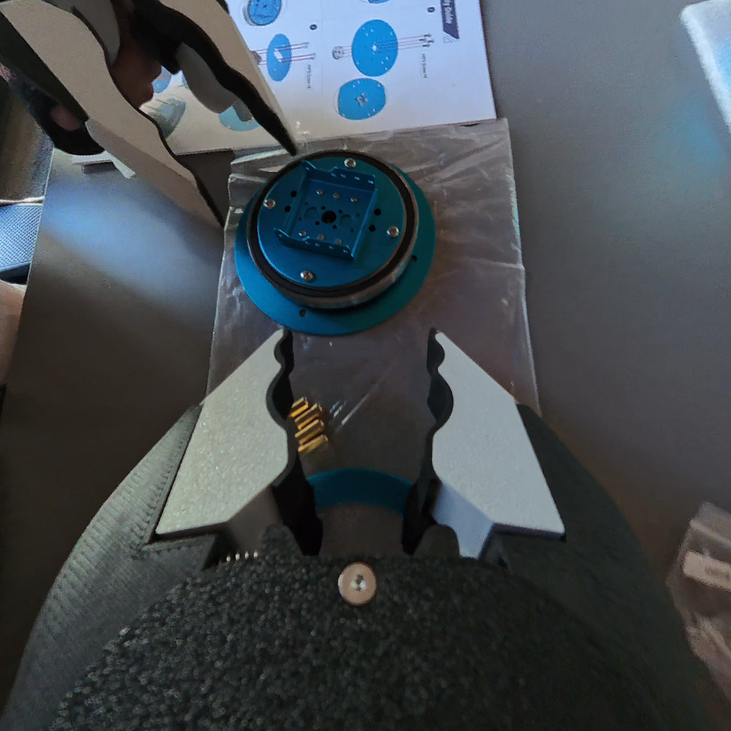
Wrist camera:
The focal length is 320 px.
Quick one: point <695, 639> nearer the lens than point <188, 276>? Reply YES or NO. YES
Need to know if point <624, 53> is further from the camera than point <660, 678>. Reply YES or NO. YES
How far does point <660, 678> sit from point <695, 639>, in centimeters? Don't use digits. fourteen centimetres
